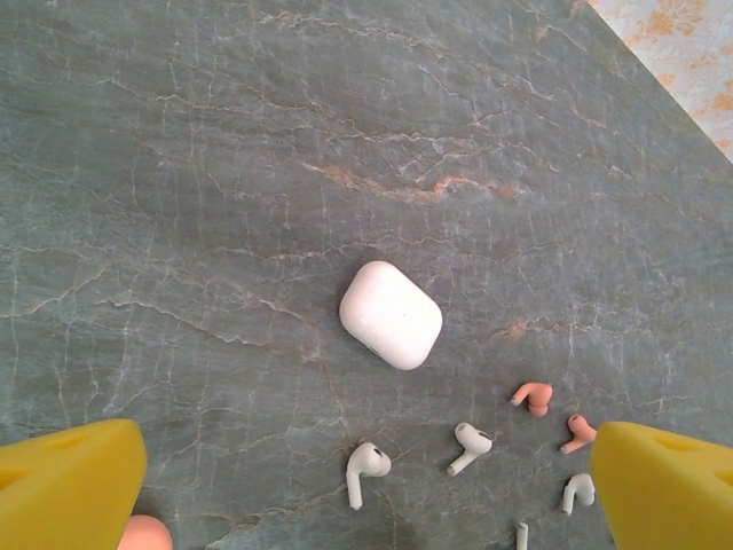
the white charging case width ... 0.058 meters
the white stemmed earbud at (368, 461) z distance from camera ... 0.227 meters
